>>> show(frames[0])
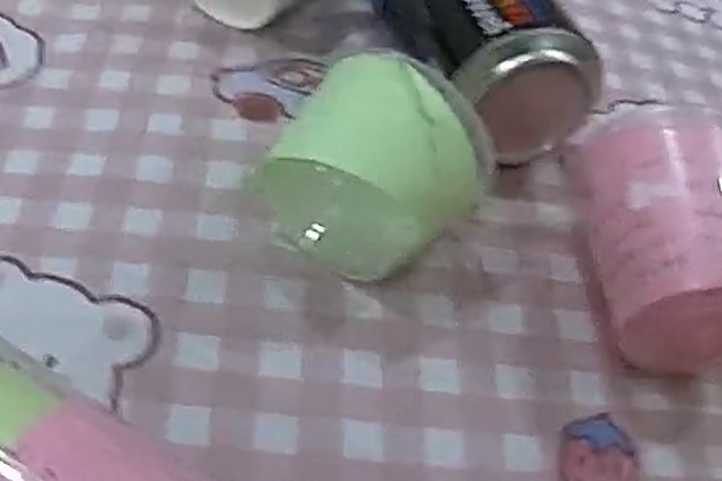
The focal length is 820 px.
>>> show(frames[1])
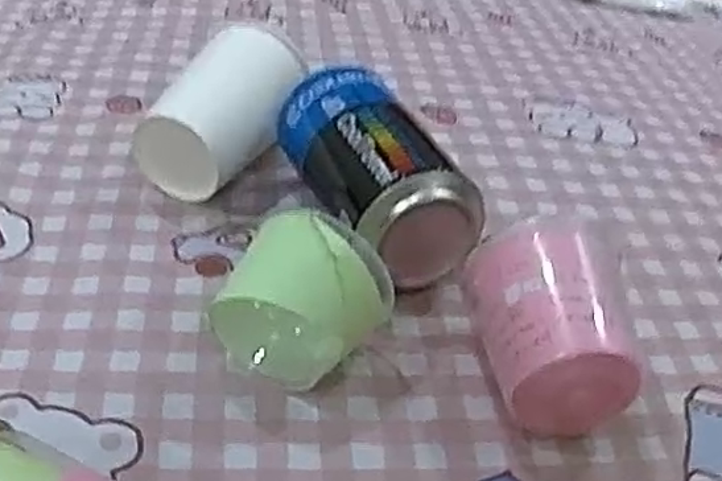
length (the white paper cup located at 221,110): 0.105 metres.
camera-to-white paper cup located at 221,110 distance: 0.393 metres.
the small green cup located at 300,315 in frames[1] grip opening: 0.057 metres.
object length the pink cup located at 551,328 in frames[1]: 0.086 metres.
